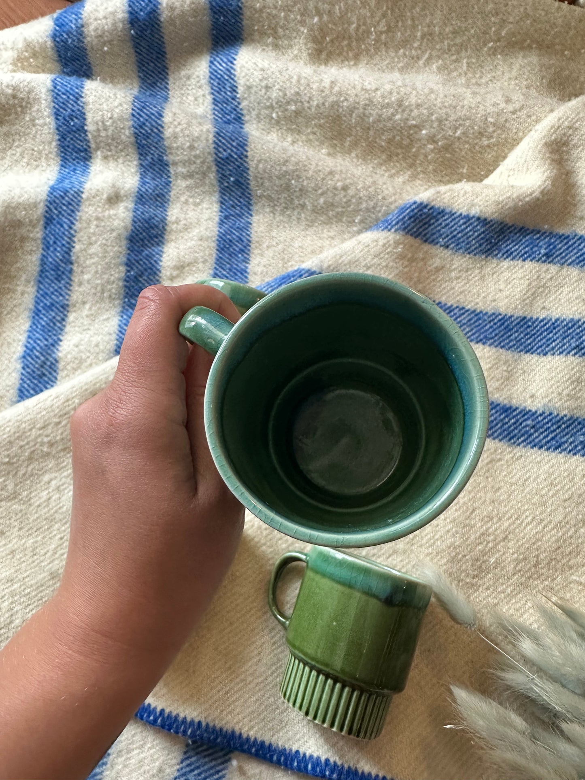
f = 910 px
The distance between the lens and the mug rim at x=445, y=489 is 24.0cm.
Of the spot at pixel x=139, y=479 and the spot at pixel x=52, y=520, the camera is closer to the spot at pixel x=139, y=479.
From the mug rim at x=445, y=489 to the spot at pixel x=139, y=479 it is 10.0cm.
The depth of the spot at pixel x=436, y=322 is 25.6cm.
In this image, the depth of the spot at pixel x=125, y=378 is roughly 29.1cm.
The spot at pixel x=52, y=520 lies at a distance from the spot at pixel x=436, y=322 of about 17.0cm.
